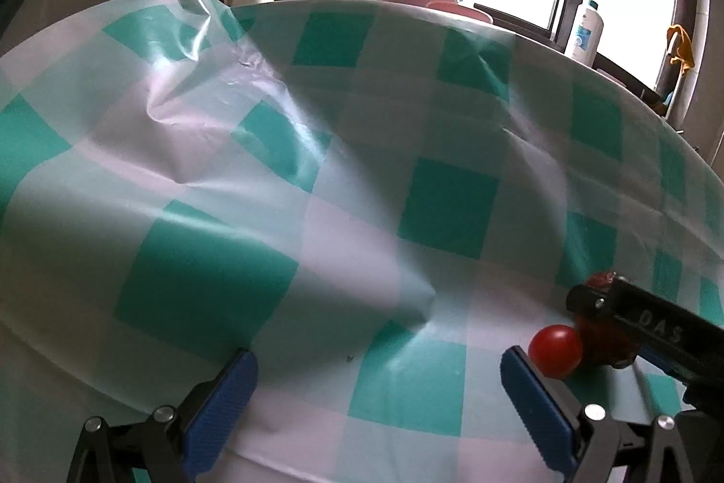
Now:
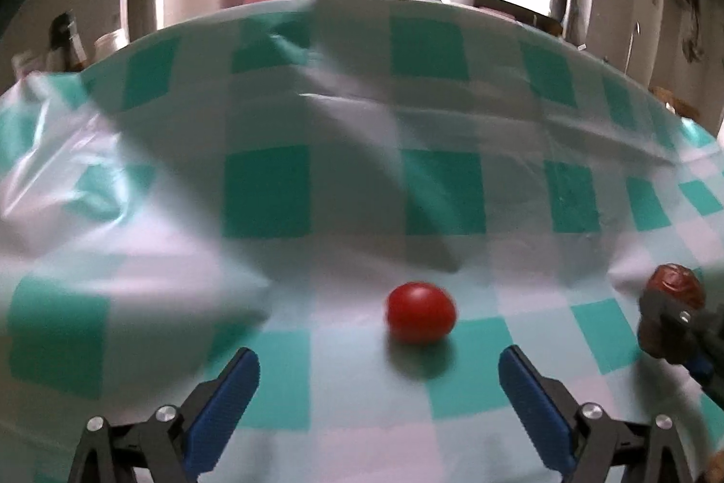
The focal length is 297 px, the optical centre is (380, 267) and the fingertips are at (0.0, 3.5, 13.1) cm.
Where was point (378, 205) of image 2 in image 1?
[540, 252]
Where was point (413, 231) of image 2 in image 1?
[560, 282]
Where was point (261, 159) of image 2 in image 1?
[453, 175]
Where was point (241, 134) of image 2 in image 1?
[437, 143]
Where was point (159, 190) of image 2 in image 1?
[336, 164]
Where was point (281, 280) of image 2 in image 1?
[441, 291]
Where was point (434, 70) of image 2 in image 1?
[599, 144]
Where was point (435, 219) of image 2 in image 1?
[576, 277]
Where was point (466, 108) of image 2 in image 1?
[616, 186]
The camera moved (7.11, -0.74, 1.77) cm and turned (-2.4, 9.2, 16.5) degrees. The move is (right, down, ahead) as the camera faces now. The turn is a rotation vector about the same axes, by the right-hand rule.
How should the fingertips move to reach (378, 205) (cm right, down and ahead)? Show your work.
Same point in image 1: (540, 252)
Lens distortion: too large to triangulate
Depth ~ 17.8 cm
Right of the camera = (x - centre x) * depth / focal length = (378 - 380) * 17.8 / 297 = -0.1 cm
Down from the camera = (y - centre y) * depth / focal length = (205 - 267) * 17.8 / 297 = -3.7 cm
From the fingertips = (right, down, depth) - fingertips = (-0.1, -3.7, 17.8) - (0.0, 3.5, 13.1) = (-0.1, -7.2, 4.7) cm
Between the fingers? no
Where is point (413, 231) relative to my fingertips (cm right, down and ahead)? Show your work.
Same point in image 1: (560, 282)
Lens distortion: too large to triangulate
Depth ~ 18.1 cm
Right of the camera = (x - centre x) * depth / focal length = (413 - 380) * 18.1 / 297 = 2.0 cm
Down from the camera = (y - centre y) * depth / focal length = (231 - 267) * 18.1 / 297 = -2.2 cm
From the fingertips = (right, down, depth) - fingertips = (2.0, -2.2, 18.1) - (0.0, 3.5, 13.1) = (2.0, -5.7, 5.0) cm
Between the fingers? no
